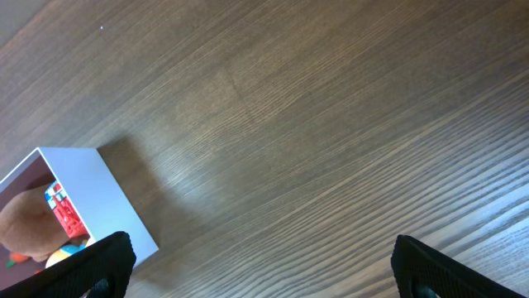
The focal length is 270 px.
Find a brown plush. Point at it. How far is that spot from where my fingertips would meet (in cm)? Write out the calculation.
Where the fingertips would meet: pixel (261, 246), depth: about 9.5 cm
Brown plush: pixel (34, 236), depth: about 35.8 cm
Ahead = object depth - fingertip depth = 35.8 - 9.5 = 26.3 cm
Right of the fingertips: about -30.7 cm
Down from the fingertips: about 8.4 cm
Total distance = sqrt(ahead^2 + right^2 + down^2) = sqrt(26.3^2 + (-30.7)^2 + 8.4^2) = 41.3 cm
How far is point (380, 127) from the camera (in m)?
0.335
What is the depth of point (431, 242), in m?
0.321
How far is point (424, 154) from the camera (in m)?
0.324
